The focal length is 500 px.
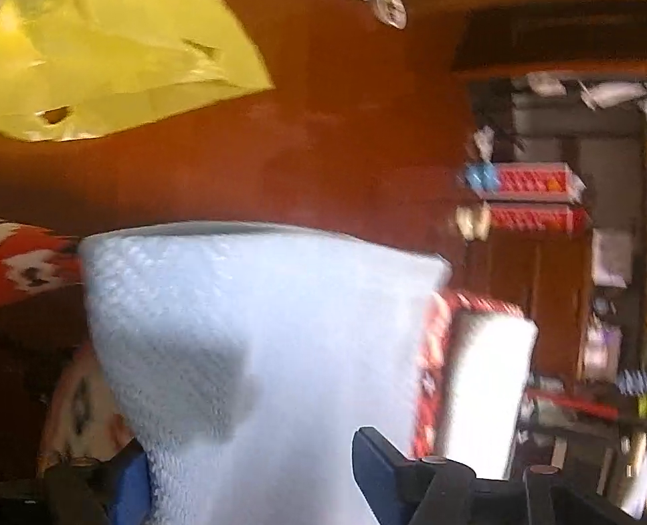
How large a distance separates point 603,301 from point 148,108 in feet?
5.37

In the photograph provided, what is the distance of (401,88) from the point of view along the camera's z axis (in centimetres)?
141.3

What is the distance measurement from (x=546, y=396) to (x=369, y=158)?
101.2 cm

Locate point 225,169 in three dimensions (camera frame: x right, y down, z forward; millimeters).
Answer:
(-172, -169, 870)

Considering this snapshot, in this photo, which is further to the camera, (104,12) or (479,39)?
(479,39)

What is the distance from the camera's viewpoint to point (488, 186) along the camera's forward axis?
187.2 cm

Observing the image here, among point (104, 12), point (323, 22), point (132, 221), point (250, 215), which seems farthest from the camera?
point (323, 22)

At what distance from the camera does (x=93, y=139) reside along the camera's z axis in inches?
25.73

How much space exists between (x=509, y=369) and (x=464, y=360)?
0.509ft

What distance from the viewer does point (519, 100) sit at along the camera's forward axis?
6.982ft

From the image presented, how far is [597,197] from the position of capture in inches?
72.03

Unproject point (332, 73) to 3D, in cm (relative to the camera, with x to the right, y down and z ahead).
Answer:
(2.9, -45.3, 112.8)

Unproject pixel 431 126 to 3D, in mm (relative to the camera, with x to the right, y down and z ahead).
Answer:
(362, -456, 1586)

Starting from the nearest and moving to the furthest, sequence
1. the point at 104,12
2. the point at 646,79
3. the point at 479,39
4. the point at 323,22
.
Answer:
the point at 104,12 < the point at 323,22 < the point at 646,79 < the point at 479,39

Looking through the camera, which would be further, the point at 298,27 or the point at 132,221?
the point at 298,27

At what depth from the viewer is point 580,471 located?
165.8cm

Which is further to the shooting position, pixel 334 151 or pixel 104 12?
pixel 334 151

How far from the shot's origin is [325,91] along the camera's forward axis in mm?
1108

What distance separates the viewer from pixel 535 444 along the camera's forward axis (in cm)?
176.7

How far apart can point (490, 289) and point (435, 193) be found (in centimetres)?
44.3

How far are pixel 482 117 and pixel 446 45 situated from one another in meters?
0.37

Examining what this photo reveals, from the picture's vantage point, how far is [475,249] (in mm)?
1838

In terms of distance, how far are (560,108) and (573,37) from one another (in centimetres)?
48.1
